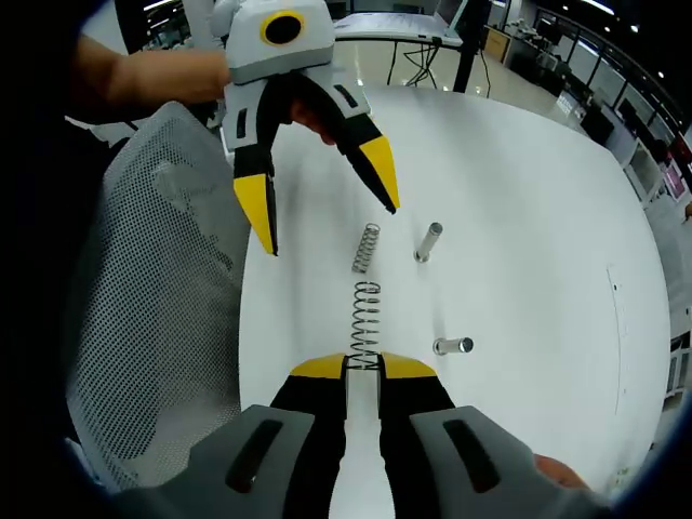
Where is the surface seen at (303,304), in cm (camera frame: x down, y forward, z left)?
(4.8, 21.8, 5.0)

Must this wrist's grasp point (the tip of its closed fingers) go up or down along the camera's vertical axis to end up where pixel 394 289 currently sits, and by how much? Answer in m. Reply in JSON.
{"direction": "up", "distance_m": 0.029}

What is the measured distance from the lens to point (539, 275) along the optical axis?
22.0 centimetres

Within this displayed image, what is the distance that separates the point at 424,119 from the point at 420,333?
1.151ft

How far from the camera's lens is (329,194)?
0.273m

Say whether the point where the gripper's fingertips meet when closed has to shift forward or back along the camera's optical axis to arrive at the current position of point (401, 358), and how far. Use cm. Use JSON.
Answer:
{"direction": "back", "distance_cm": 2.4}

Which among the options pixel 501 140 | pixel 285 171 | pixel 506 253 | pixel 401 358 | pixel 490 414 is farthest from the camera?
pixel 501 140

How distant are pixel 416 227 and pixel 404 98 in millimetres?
312

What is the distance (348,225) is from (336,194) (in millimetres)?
48

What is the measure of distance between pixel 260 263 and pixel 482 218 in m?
0.272

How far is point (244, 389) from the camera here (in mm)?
182

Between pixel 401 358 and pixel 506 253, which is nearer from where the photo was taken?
pixel 401 358

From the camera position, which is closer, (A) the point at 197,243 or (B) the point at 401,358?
(B) the point at 401,358

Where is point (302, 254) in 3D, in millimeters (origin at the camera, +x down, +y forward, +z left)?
(-1, 240, 55)

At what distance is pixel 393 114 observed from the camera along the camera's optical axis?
34.8 cm

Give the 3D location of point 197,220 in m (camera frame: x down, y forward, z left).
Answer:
(-0.041, 0.216, 0.180)

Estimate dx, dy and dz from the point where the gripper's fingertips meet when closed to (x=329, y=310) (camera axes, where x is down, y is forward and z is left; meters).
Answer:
(-0.009, 0.089, 0.028)

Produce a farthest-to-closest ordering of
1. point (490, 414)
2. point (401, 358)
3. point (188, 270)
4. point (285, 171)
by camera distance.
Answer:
point (285, 171)
point (188, 270)
point (490, 414)
point (401, 358)

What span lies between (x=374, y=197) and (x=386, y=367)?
8.37 inches

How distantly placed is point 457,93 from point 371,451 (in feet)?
2.145

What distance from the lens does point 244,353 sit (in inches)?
7.81

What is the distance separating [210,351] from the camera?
0.677 ft

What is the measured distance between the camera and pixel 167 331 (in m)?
0.162

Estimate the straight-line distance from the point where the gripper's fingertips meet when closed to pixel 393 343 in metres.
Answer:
0.083

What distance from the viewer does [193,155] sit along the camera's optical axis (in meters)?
0.195

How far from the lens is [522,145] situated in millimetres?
325

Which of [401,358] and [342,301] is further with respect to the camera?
[342,301]
